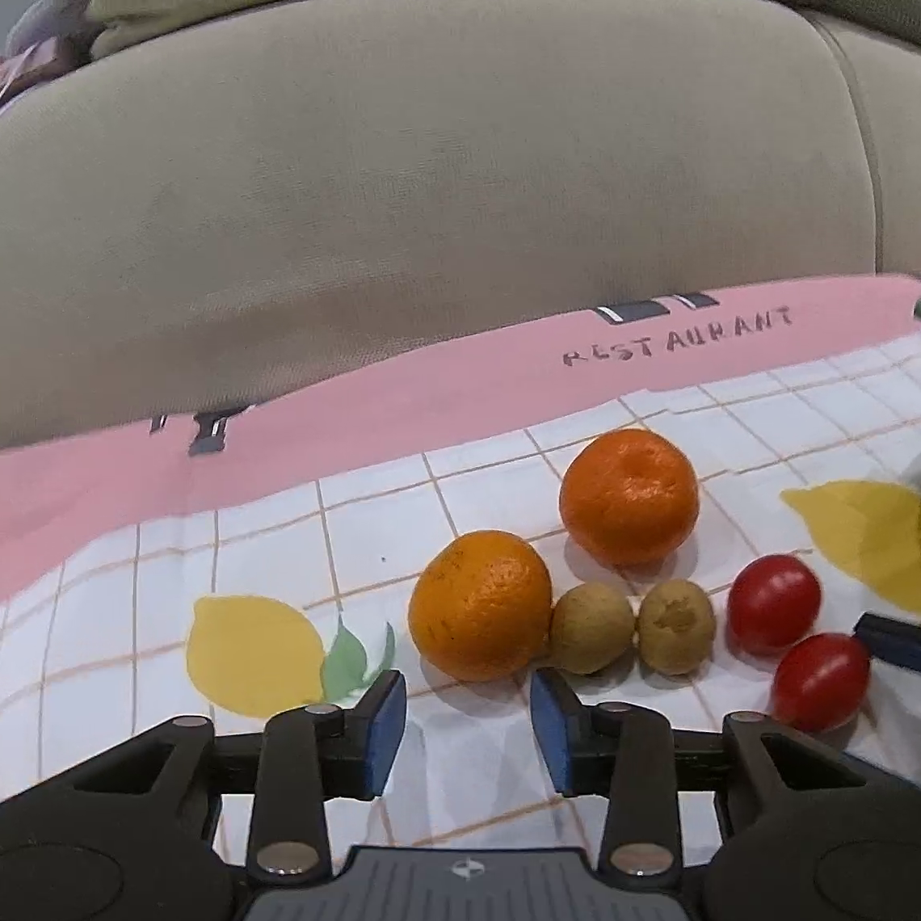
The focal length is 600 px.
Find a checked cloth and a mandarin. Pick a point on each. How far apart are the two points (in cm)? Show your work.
Checked cloth: pixel (60, 647), depth ≈ 21.2 cm
Mandarin: pixel (481, 604), depth ≈ 16.6 cm
Offset across the image ≈ 17.9 cm
Depth offset = 21.2 - 16.6 = 4.6 cm
Total distance = √(offset across the image² + depth offset²) = √(17.9² + 4.6²) = 18.5 cm
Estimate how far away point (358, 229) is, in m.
0.332
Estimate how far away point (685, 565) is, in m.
0.205
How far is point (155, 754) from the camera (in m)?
0.083
